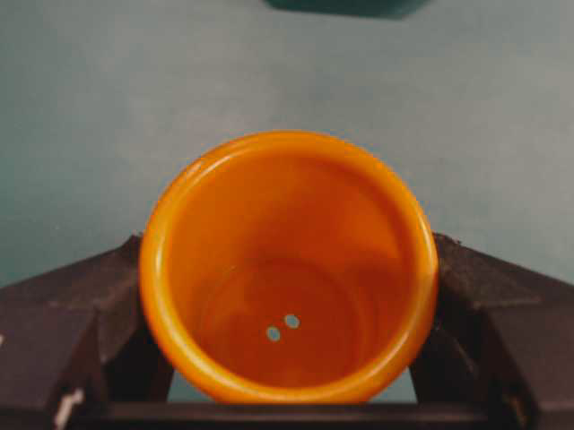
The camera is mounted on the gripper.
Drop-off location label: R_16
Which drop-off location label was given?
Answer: R_16
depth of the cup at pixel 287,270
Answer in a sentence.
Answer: The cup at pixel 287,270 sits about 154 millimetres away.
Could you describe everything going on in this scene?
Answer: An orange, round, hollow object that looks like a cup is seen from above, open end toward the camera, with two small pale spots on its inner bottom. Dark gripper parts sit on either side of it along the lower part of the picture. Behind it is a plain grey-green surface, with part of a dark green object at the top edge.
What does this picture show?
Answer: It shows a close view into an orange cup-like object between dark gripper parts, above a grey-green surface.
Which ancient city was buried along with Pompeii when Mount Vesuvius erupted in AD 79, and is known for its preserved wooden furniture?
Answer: It was Herculaneum.
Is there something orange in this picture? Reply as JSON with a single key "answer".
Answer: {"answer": "yes"}
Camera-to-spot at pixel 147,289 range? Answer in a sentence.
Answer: That's 101 millimetres.
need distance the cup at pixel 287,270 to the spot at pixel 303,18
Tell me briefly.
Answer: About 228 millimetres.
